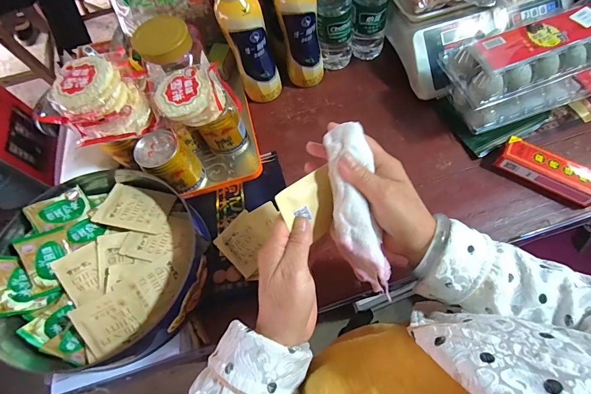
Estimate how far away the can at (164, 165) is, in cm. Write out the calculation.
Edges: (141, 137), (197, 188)
Physical size ≈ 10.5 cm
Apparent size = sqrt((197 - 141)^2 + (188 - 137)^2) = 76 px
Focal length ≈ 330 px
Distance = focal length * physical size / apparent size = 330 * 10.5 / 76 = 45.6 cm
